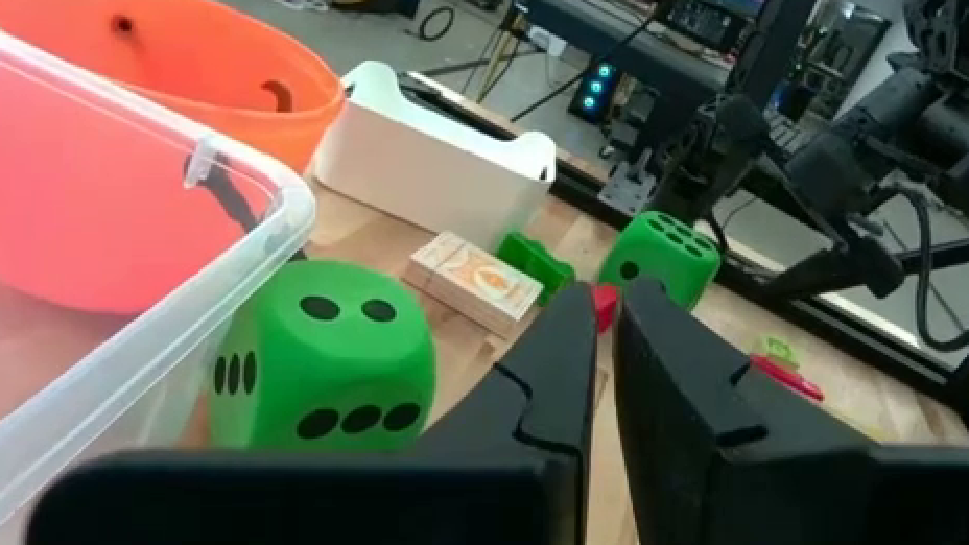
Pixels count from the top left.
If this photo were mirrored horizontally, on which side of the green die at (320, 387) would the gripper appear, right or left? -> left
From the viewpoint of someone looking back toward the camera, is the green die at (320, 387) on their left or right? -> right
